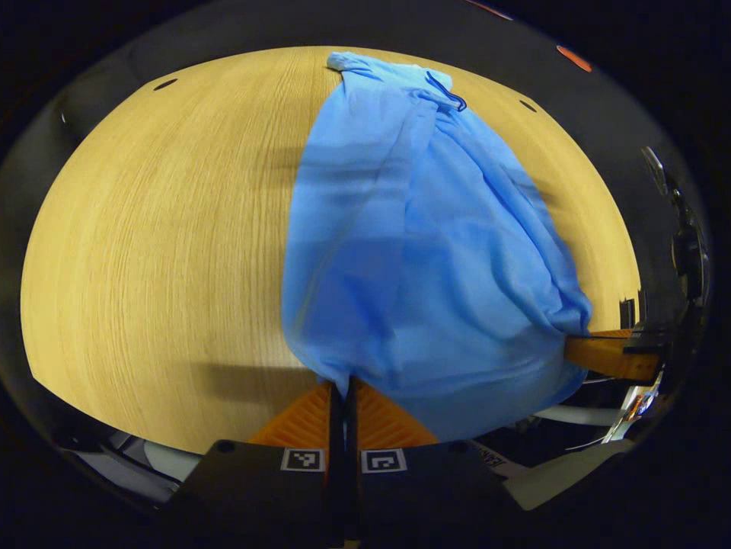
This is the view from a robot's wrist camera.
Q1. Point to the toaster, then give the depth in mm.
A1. No toaster in view, so I can't say.

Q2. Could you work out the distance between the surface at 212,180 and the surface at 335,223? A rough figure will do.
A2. Just about 121 mm.

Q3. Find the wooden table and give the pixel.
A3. 161,252

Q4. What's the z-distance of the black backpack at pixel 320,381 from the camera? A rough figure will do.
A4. I'd need a view that shows the black backpack, and this one doesn't.

